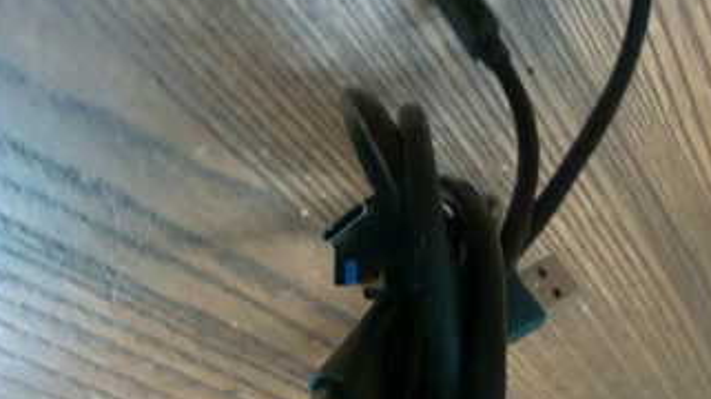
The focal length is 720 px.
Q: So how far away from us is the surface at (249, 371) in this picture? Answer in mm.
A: About 230 mm from the camera.
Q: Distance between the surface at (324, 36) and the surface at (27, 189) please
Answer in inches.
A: It's about 3.2 in.
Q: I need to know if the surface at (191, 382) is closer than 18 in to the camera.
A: Yes
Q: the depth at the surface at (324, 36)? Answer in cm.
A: 18.9 cm from the camera.
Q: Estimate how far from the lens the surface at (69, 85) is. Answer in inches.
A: 7.2 in.
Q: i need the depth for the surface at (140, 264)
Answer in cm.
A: I'd say 20.6 cm.
